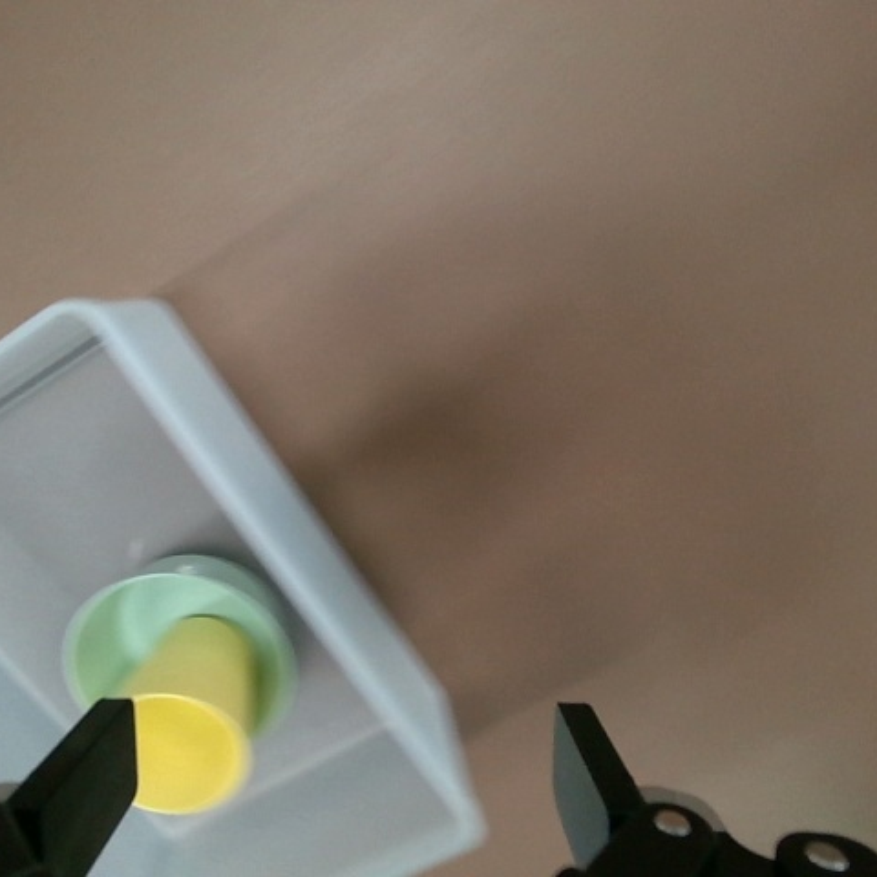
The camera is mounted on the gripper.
Query: Are my fingertips within 0.2 m of the pale teal-green bowl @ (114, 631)?
Result: nope
Query: What three-part shift, in the hand's frame, reaches the small yellow tapered cup?
Result: left: 0.089 m, down: 0.090 m and forward: 0.176 m
